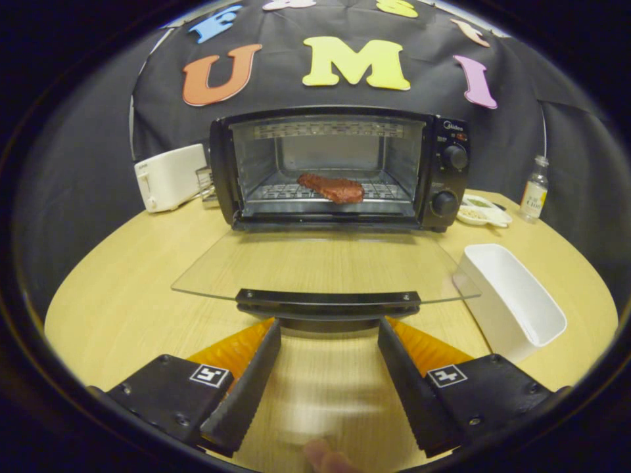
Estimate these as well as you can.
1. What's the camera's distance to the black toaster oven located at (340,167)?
That's 438mm.
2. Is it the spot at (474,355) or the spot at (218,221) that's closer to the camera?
The spot at (474,355), I think.
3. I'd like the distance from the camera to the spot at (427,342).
94mm.
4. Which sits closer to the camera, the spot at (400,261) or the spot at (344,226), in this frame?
The spot at (400,261) is the nearer one.
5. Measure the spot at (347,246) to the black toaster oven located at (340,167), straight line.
Just about 251mm.
